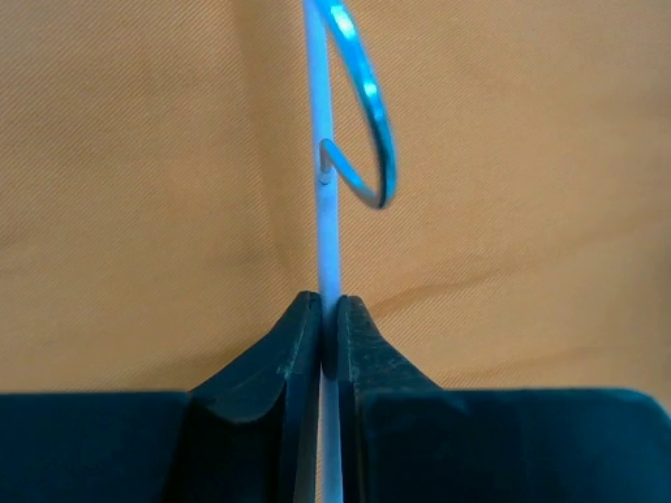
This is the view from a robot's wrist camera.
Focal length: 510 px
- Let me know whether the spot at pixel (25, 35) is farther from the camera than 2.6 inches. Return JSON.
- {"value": true}
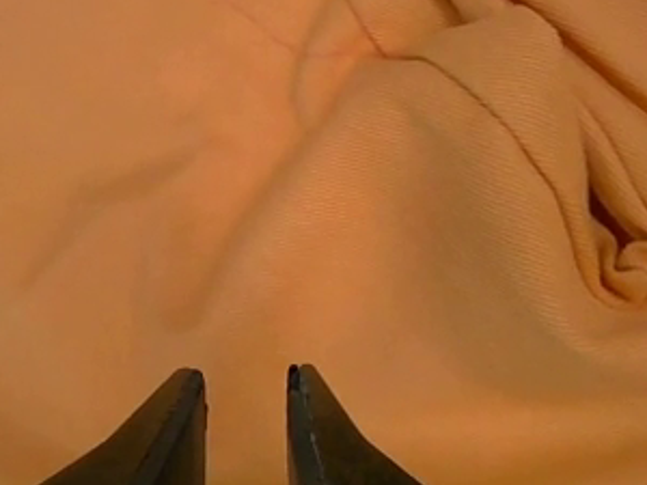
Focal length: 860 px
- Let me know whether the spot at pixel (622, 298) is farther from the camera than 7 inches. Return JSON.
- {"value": true}
